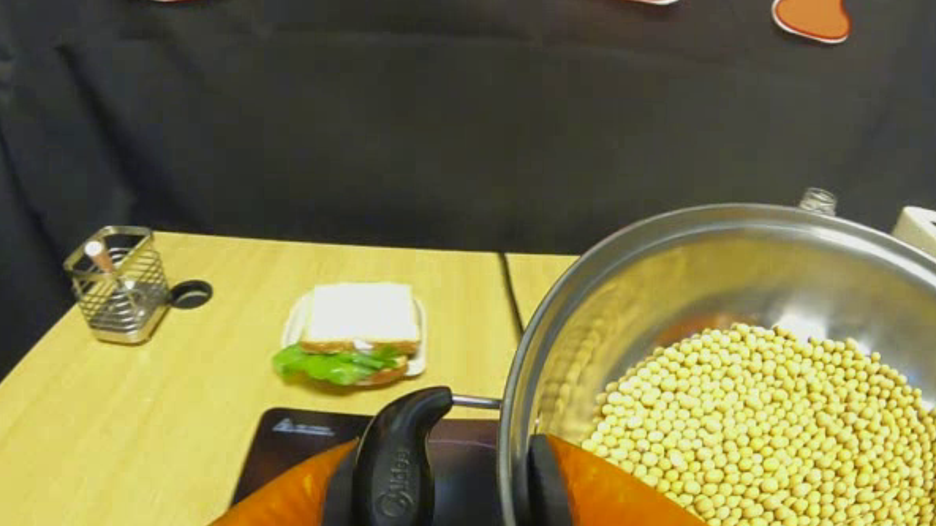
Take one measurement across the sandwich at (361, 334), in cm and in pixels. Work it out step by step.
Physical size ~ 11.0 cm
Edges: (298, 334), (421, 334)
Size in the image = 421 - 298 = 123 px
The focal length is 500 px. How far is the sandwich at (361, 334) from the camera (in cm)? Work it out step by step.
Depth = focal length * physical size / size in the image = 500 * 11.0 / 123 = 44.7 cm
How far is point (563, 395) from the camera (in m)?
0.170
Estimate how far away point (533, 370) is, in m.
0.142
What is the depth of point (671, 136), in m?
0.609
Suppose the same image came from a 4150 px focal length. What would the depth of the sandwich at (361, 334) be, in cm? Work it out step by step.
Depth = focal length * physical size / size in the image = 4150 * 11.0 / 123 = 371.1 cm
